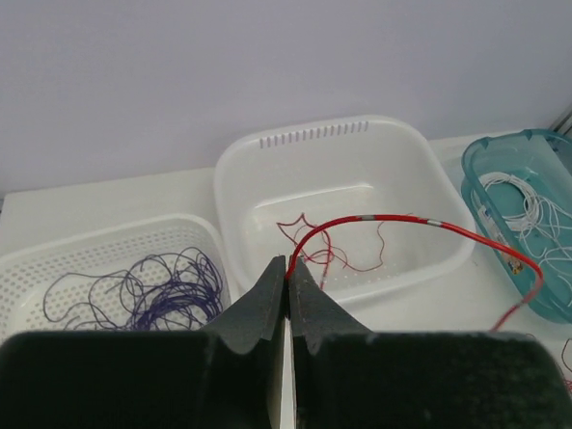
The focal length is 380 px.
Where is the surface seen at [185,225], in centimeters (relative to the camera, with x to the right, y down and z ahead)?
(-15.5, 1.6, 58.6)

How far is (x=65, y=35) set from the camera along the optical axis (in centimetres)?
47.1

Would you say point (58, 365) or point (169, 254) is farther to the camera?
point (169, 254)

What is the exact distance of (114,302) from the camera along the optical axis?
0.59m

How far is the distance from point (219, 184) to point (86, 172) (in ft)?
0.99

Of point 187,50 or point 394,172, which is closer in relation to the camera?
point 187,50

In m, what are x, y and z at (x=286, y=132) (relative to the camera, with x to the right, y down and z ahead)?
(0.000, -0.127, 0.590)

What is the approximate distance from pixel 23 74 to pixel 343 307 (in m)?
0.56

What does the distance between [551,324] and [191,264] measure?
59.1 cm

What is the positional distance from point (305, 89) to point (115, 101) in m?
0.29

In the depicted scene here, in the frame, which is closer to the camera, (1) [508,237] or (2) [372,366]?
(2) [372,366]

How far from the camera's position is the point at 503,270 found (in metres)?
0.65

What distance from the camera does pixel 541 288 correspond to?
0.55 meters

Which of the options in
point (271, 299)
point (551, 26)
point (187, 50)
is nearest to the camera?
point (271, 299)

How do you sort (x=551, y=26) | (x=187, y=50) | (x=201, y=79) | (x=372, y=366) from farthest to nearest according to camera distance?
(x=551, y=26) → (x=201, y=79) → (x=187, y=50) → (x=372, y=366)

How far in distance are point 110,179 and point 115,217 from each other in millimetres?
86

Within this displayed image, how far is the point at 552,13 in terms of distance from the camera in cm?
58.7

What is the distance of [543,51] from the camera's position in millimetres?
651

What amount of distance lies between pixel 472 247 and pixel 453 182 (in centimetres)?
27.7

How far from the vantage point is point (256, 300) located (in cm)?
9.7

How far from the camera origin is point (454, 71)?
649 mm

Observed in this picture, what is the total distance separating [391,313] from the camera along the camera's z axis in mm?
599

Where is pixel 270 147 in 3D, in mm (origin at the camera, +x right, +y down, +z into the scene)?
(-24, -104, 597)
